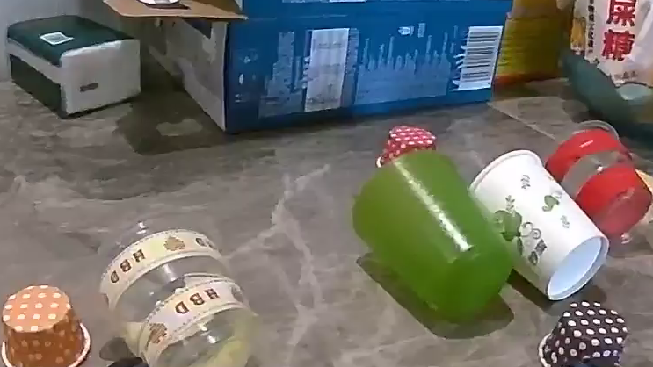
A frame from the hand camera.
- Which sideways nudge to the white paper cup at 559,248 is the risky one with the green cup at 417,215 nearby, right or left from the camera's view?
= left
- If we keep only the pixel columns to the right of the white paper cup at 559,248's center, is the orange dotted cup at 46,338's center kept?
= no
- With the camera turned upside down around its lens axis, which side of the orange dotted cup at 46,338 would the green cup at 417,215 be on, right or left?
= left
